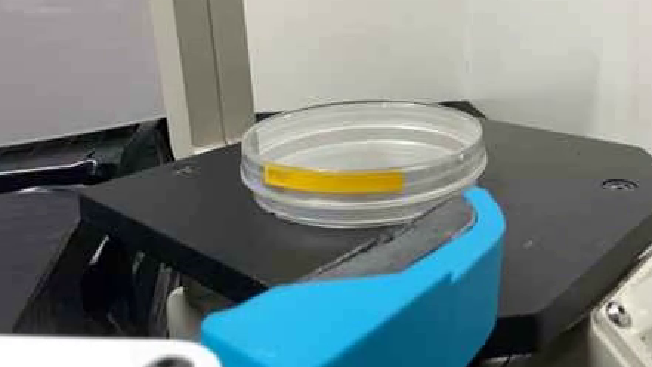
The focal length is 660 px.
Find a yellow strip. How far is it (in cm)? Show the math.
Pixel: (336, 181)
Endpoints: (262, 177), (404, 183)
Apparent size = sqrt((404 - 262)**2 + (183 - 177)**2) = 142 px
True size ~ 4.7 cm
Depth = focal length * true size / apparent size = 660 * 4.7 / 142 = 21.8 cm
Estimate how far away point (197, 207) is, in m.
0.229
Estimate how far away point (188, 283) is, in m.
0.283
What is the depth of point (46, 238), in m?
0.256
